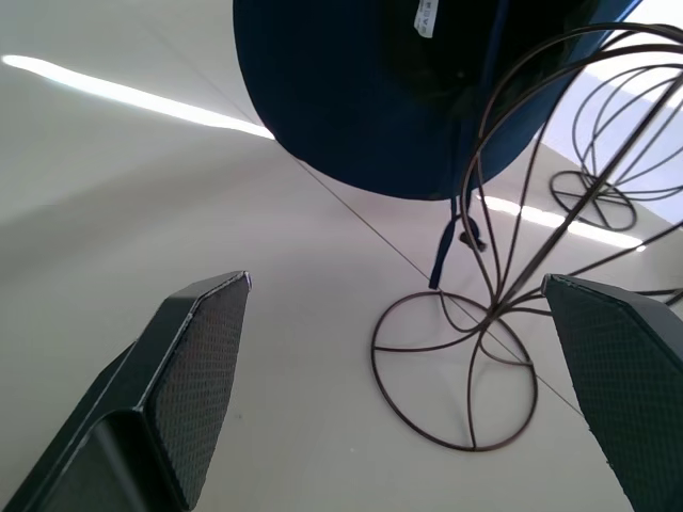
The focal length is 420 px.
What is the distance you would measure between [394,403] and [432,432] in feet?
0.128

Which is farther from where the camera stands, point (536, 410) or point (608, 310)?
point (536, 410)

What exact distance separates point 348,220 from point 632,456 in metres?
0.414

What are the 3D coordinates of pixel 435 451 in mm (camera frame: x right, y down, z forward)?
(82, 161, 343)

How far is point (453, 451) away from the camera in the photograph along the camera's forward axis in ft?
1.134

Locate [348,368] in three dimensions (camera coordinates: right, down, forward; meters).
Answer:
(0.011, 0.099, 0.369)

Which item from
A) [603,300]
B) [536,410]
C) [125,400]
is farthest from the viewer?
[536,410]

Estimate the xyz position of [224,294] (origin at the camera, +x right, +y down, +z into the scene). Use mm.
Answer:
(-23, 8, 86)

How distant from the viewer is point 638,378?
7.0cm

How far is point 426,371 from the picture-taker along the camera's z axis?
0.387 m

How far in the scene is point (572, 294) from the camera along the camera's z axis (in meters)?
0.092

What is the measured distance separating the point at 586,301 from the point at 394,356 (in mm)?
314

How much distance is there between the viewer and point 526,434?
1.206ft

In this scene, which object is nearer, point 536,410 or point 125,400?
point 125,400

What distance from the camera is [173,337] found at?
66mm

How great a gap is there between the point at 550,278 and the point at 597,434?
0.037 m

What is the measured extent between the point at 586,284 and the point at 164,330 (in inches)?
3.30

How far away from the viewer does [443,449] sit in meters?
0.345

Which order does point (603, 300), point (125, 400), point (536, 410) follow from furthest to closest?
point (536, 410), point (603, 300), point (125, 400)

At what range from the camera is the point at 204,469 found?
0.073 m

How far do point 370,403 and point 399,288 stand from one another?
12.8 cm

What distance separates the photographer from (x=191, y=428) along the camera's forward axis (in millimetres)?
69

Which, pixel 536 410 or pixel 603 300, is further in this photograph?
pixel 536 410
